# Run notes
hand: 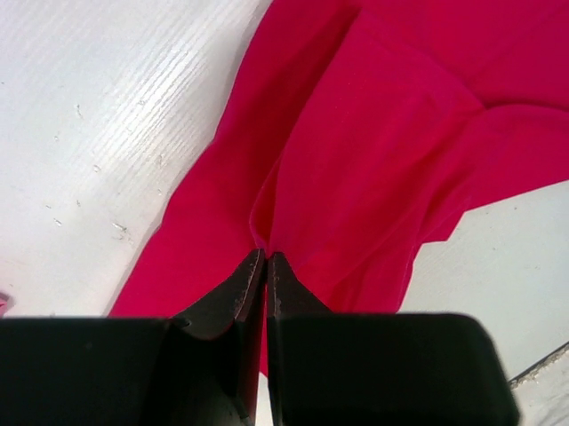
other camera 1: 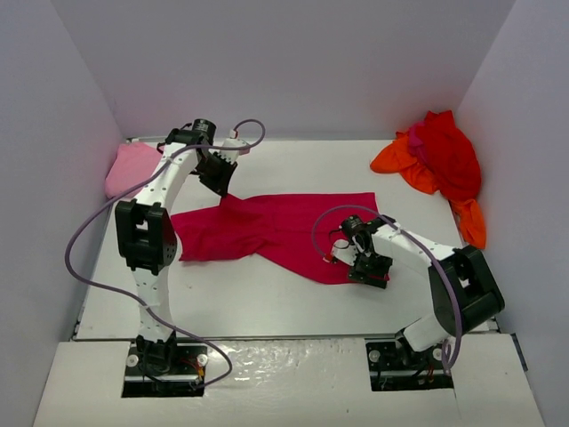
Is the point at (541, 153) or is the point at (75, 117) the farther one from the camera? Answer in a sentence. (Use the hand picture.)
The more distant is the point at (541, 153).
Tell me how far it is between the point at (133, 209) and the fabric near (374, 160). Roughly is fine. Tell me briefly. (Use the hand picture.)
About 173 mm.
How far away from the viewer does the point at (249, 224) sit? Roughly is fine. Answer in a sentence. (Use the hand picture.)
I'd estimate 252 mm.
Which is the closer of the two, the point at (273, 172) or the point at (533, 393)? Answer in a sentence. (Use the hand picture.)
The closer one is the point at (273, 172).
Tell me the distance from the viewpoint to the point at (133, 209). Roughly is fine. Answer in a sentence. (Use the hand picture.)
The point at (133, 209) sits about 248 mm away.
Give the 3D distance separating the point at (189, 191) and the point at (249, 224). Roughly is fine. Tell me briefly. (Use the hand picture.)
Looks like 48 mm.
